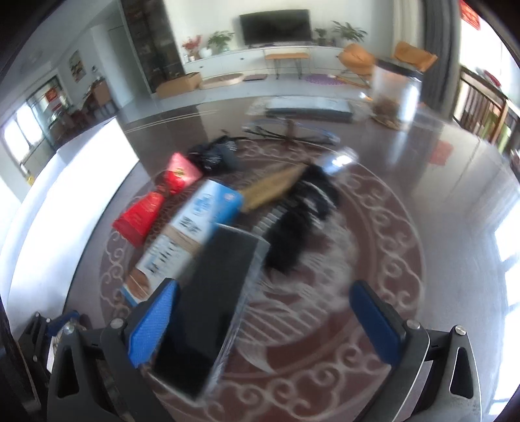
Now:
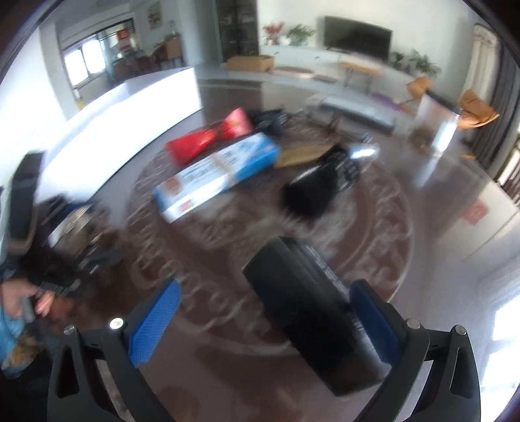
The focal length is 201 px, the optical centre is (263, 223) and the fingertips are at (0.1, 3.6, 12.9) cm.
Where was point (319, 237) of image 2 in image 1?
[325, 288]
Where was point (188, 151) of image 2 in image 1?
[140, 224]
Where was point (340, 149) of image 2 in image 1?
[310, 170]
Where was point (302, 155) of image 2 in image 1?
[268, 190]
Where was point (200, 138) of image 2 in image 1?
[148, 204]
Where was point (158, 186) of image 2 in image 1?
[125, 285]
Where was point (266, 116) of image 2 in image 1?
[211, 152]
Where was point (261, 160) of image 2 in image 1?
[224, 214]
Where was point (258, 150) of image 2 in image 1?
[218, 205]
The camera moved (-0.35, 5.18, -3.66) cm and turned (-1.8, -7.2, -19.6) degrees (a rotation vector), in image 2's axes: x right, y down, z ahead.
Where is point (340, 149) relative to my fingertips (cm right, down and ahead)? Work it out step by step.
In image 1: (310, 170)
Lens distortion: too large to triangulate
Estimated depth ≈ 20.1 cm
Right of the camera ≈ 8.5 cm
Down from the camera ≈ -8.2 cm
Offset = (right, down, depth) − fingertips = (8.5, -8.2, 20.1) − (0.1, 3.6, 12.9) = (8.4, -11.8, 7.2) cm
Between the fingers? no
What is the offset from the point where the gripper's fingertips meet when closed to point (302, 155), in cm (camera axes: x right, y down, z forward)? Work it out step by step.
In image 1: (268, 190)
Lens distortion: too large to triangulate
Estimated depth ≈ 23.6 cm
Right of the camera ≈ 4.8 cm
Down from the camera ≈ -8.3 cm
Offset = (right, down, depth) − fingertips = (4.8, -8.3, 23.6) − (0.1, 3.6, 12.9) = (4.7, -11.9, 10.7) cm
Between the fingers? no
